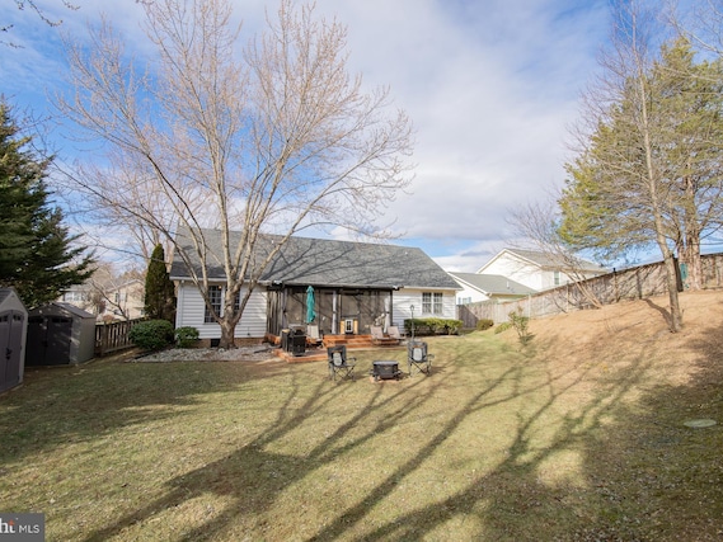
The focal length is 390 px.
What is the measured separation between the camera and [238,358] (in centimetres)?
1449

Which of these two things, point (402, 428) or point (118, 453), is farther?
point (402, 428)

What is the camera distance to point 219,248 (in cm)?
2050

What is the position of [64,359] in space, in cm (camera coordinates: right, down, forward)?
(-1032, 309, 1358)

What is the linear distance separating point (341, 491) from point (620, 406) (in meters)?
6.24

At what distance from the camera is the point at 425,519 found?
13.4 ft

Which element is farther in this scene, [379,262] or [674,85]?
[379,262]

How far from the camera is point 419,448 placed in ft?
19.7

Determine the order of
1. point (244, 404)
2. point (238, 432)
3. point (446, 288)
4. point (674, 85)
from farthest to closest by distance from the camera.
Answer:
1. point (446, 288)
2. point (674, 85)
3. point (244, 404)
4. point (238, 432)

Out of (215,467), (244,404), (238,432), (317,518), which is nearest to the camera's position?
(317,518)

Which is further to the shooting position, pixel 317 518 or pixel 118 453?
pixel 118 453

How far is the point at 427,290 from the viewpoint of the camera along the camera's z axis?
74.6ft

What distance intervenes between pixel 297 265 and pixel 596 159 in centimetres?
1378

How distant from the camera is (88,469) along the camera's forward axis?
533cm

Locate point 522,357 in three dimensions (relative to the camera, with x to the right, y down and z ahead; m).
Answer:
(5.85, 3.14, 14.12)

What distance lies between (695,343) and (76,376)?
679 inches

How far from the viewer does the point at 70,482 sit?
491cm

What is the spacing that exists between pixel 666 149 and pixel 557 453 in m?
12.4

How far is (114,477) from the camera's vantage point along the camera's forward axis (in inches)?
199

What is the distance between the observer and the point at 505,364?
12.9m

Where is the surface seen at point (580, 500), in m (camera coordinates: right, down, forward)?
(2.48, 2.61, 4.41)

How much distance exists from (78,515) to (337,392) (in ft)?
19.6

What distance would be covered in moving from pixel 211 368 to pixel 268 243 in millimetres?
10379
